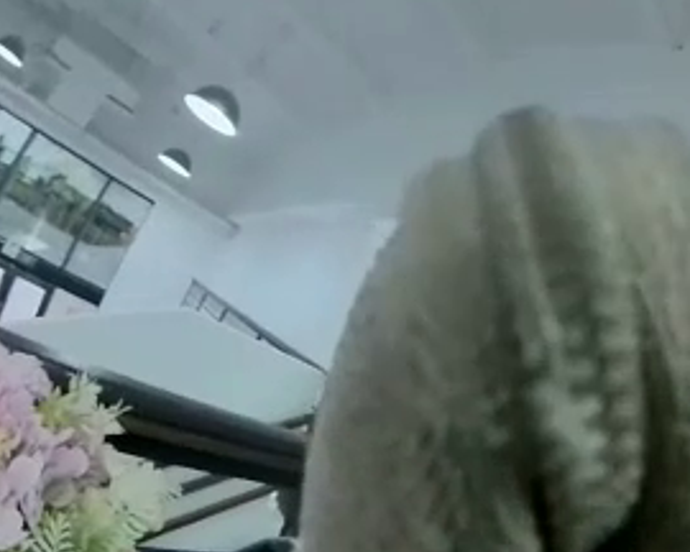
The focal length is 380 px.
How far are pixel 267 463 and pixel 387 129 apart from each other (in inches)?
133.07

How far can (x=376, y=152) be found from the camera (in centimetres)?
339.8

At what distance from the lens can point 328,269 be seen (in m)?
3.572

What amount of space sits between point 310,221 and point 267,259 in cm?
83.3

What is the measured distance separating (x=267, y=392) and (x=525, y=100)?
219.6 centimetres

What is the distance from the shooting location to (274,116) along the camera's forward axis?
195.15 inches

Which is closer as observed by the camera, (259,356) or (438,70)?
(259,356)

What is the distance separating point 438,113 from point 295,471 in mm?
2944

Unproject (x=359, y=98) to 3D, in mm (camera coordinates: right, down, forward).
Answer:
(44, -1766, 4166)

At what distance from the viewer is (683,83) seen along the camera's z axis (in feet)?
4.799

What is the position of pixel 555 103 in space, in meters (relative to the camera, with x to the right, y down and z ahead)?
(1.059, -1.057, 2.043)

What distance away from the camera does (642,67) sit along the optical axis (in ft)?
5.672

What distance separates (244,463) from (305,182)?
4102mm

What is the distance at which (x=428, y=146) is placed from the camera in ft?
9.145

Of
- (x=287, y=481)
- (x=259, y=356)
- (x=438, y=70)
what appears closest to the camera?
(x=287, y=481)

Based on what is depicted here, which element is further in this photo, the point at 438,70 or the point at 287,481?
the point at 438,70

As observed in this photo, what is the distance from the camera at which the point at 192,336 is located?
192.3 cm

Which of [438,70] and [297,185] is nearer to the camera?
[438,70]

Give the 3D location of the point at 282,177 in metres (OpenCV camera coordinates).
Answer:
(-0.778, -1.188, 5.277)

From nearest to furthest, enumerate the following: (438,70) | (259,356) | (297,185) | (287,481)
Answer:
(287,481) < (259,356) < (438,70) < (297,185)

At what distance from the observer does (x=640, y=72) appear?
172.0cm

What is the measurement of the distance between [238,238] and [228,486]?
4.756m

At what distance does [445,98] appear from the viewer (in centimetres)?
304.3
